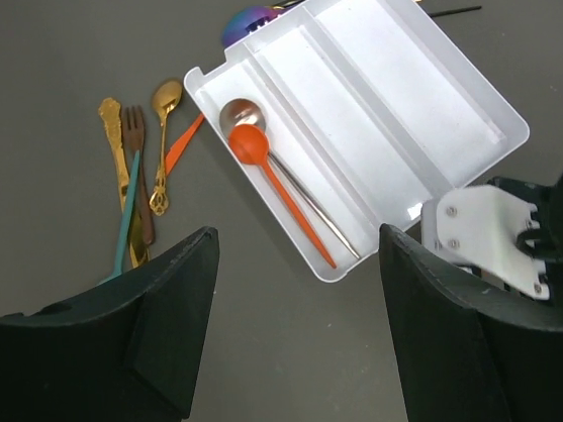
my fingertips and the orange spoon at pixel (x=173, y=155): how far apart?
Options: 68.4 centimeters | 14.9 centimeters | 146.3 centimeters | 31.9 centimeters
31.9 centimeters
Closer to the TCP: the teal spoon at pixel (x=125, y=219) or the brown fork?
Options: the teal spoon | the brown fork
the teal spoon
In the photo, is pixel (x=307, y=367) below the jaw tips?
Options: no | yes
yes
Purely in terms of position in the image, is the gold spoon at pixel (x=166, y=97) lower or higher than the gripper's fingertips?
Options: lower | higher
higher
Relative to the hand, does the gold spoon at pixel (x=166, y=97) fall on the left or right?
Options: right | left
left
